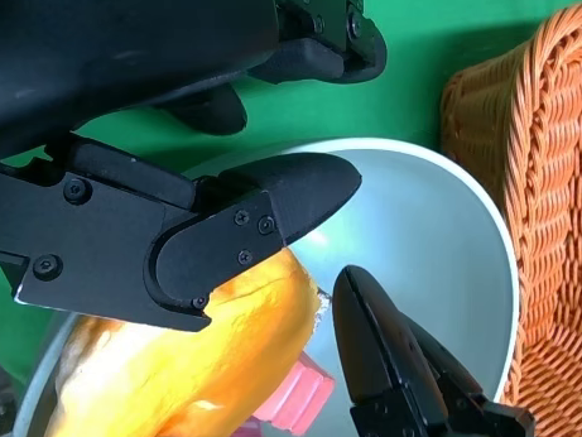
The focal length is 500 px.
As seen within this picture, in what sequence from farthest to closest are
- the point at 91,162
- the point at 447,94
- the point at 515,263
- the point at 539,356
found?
the point at 539,356
the point at 447,94
the point at 515,263
the point at 91,162

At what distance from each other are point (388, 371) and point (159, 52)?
0.361ft

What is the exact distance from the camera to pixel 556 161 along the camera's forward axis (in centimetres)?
29.9

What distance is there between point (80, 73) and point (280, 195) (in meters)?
0.066

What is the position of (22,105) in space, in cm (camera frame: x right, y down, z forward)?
(-3.7, -1.6, 6.8)

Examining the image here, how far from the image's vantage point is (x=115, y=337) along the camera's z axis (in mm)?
122

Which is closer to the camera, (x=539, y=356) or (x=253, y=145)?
(x=253, y=145)

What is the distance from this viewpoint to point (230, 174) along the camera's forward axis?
131mm

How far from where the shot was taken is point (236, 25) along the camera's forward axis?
8.9 centimetres

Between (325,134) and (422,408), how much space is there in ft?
0.432

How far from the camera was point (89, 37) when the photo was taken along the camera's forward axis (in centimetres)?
7.1

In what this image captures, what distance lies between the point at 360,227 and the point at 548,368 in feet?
0.642

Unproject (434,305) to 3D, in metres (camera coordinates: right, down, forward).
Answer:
(0.072, 0.043, 0.251)

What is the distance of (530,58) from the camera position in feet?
0.562

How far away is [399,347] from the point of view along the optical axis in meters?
0.151

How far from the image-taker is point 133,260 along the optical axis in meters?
0.110

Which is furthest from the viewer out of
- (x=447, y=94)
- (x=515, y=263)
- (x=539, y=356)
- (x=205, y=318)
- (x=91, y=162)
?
(x=539, y=356)

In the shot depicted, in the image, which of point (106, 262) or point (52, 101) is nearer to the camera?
point (52, 101)

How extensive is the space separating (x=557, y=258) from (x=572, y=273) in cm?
2.1

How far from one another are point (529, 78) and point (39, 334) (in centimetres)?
21.1

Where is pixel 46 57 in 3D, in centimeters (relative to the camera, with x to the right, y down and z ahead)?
(-3.4, -2.2, 6.7)

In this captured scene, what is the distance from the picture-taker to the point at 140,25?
2.97 inches
